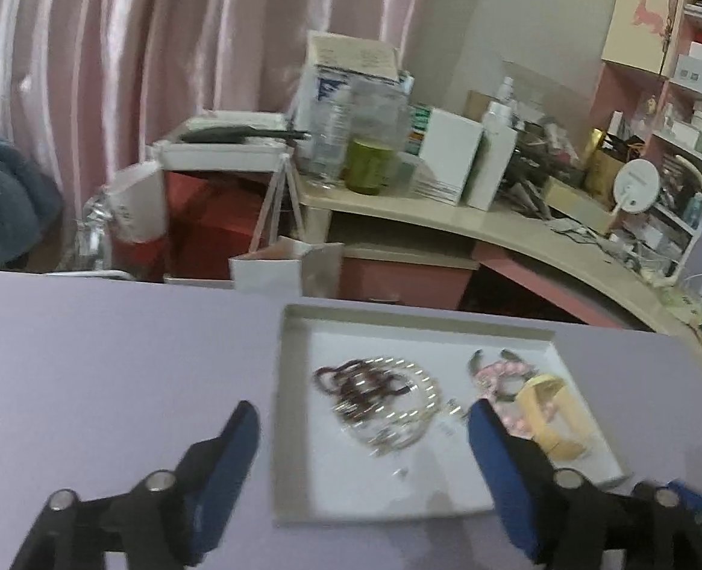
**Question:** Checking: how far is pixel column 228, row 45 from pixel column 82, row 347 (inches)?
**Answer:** 30 inches

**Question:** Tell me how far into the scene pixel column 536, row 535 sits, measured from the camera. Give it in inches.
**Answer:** 2 inches

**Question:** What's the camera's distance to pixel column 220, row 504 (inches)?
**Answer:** 3 inches

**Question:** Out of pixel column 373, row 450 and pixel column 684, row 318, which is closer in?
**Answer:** Pixel column 373, row 450

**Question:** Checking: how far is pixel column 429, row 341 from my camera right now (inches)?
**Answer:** 14 inches

